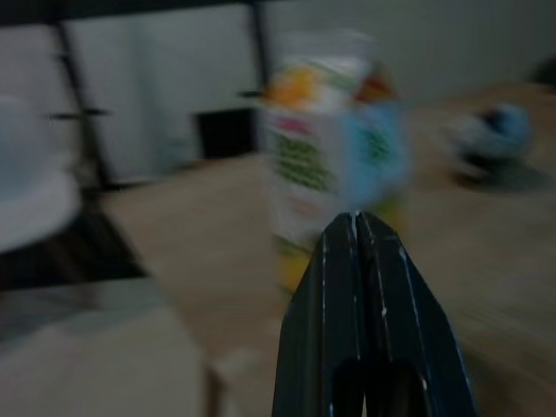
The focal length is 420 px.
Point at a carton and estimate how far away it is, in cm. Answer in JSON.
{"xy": [332, 111], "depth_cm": 23.5}
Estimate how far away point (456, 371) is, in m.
0.066
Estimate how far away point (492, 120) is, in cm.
54.0
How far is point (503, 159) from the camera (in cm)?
55.4
